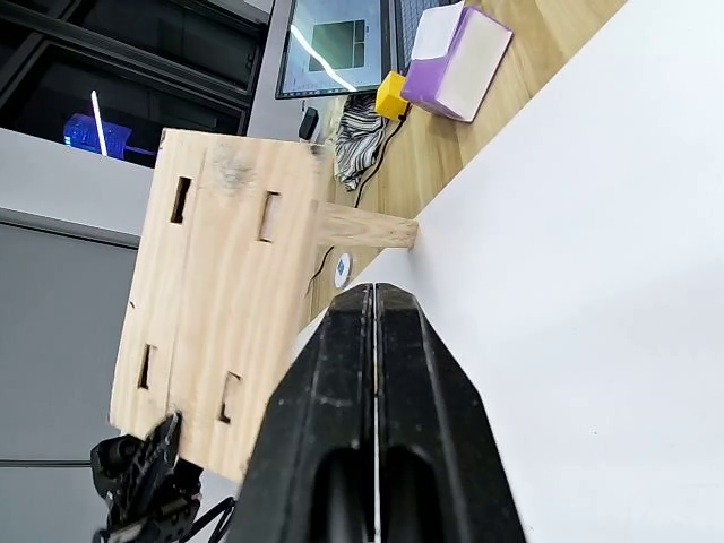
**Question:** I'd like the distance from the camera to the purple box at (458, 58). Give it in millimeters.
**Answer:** I'd estimate 362mm.

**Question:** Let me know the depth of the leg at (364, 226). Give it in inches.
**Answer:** It's roughly 15.1in from the lens.

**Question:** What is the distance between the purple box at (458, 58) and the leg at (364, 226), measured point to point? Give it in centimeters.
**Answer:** 20.1cm or so.

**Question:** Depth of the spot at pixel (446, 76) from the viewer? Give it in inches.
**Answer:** Roughly 14.4in from the viewpoint.

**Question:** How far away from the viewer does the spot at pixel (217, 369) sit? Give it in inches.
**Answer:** It's roughly 10.5in from the lens.

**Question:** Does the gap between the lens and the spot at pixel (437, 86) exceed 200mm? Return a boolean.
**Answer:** true

